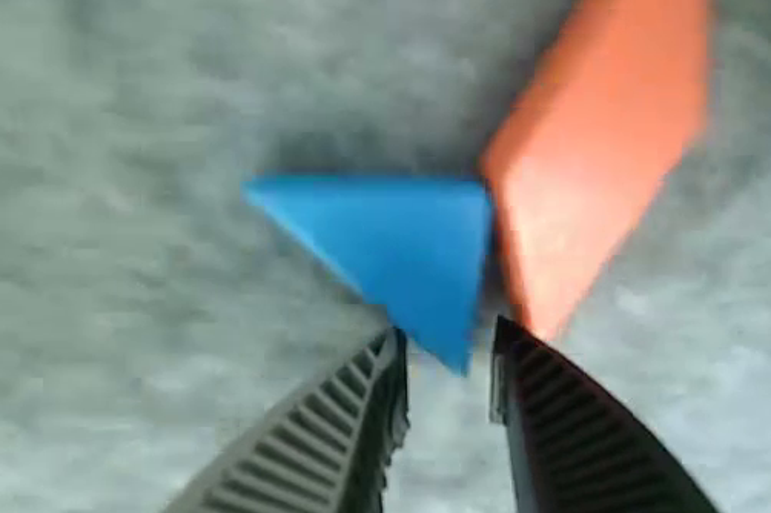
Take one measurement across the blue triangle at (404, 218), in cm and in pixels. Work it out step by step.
Physical size ≈ 2.3 cm
Edges: (348, 287), (439, 177)
Apparent size = sqrt((439 - 348)^2 + (287 - 177)^2) = 143 px
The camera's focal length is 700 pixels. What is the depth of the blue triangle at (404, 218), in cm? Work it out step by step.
Distance from the camera = focal length * physical size / apparent size = 700 * 2.3 / 143 = 11.3 cm
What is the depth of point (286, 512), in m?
0.09
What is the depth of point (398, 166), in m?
0.12
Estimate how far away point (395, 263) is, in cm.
10.9
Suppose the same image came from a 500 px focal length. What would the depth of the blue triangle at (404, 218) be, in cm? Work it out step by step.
Distance from the camera = focal length * physical size / apparent size = 500 * 2.3 / 143 = 8.0 cm
